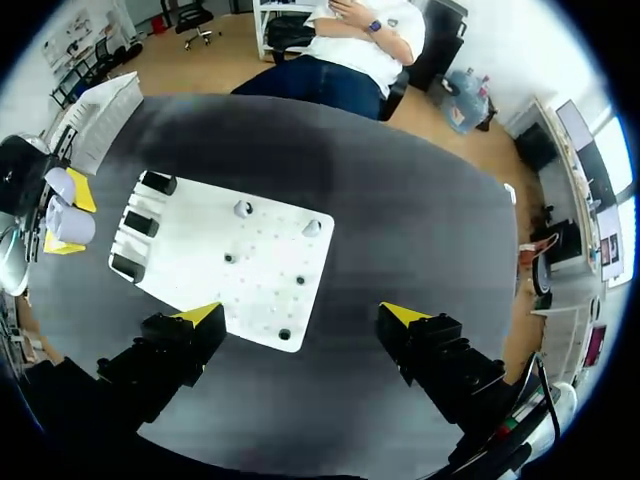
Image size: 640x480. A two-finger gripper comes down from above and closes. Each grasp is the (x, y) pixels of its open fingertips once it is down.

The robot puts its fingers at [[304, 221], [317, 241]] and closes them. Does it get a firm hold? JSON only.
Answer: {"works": true}

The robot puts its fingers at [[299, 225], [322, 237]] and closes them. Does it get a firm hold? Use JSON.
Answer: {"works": true}

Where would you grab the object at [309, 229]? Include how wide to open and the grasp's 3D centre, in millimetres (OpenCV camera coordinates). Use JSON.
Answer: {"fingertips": [[294, 227], [327, 236]], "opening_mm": 37, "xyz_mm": [3, -1, 231]}

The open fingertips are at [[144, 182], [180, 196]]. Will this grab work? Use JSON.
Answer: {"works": true}

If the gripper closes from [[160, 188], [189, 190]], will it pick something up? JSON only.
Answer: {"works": false, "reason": "finger_hits_object"}

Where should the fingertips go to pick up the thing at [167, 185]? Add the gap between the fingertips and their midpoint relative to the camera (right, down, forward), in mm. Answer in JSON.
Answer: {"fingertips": [[156, 200], [169, 172]], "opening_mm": 43, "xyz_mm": [-198, -64, 234]}

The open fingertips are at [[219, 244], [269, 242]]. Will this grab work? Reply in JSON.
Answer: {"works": false, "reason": "misses"}

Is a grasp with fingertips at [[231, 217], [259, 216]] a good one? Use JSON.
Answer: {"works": true}

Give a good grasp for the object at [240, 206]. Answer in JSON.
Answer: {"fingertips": [[230, 218], [259, 214]]}

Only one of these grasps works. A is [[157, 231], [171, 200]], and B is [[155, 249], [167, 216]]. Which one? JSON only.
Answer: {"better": "B", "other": "finger_hits_object"}

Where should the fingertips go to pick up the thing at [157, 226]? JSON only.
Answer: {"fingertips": [[149, 249], [168, 214]]}

